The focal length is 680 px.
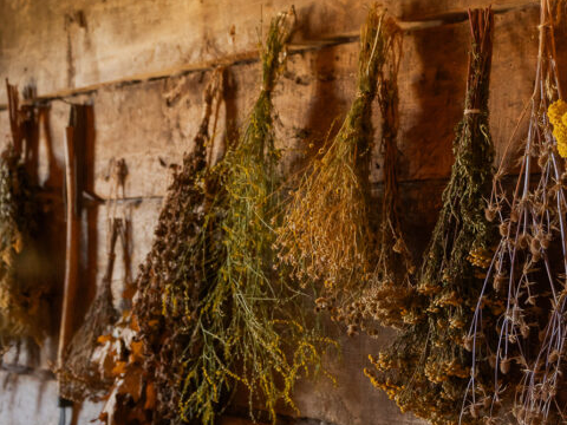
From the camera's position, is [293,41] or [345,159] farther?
[293,41]

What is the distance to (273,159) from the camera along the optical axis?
1.54 meters

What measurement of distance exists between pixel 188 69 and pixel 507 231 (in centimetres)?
106

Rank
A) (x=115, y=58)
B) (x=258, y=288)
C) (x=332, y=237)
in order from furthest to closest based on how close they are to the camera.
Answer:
(x=115, y=58) > (x=258, y=288) > (x=332, y=237)

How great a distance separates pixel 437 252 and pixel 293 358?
54cm

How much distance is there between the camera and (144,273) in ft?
5.71

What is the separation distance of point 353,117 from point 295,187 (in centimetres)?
27

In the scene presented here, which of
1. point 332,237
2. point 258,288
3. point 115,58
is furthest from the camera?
point 115,58

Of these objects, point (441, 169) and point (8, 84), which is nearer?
point (441, 169)

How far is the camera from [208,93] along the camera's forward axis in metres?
1.72

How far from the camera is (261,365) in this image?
157cm

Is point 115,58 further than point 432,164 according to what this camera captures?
Yes

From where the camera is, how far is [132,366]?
5.53ft

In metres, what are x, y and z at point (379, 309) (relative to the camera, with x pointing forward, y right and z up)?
(1.14, 0.16, -0.16)

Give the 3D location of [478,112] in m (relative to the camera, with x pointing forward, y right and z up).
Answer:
(1.14, 0.33, 0.17)

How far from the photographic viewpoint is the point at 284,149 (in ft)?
5.12

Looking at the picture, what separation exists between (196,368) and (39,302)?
2.66 ft

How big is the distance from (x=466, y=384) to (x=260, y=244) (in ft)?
1.90

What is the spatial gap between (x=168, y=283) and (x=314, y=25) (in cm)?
67

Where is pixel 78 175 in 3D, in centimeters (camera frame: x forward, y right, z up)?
(214, -58, 10)

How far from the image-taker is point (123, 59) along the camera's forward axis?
204 cm

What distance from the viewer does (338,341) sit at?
1.46 m

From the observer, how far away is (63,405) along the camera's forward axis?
212 cm
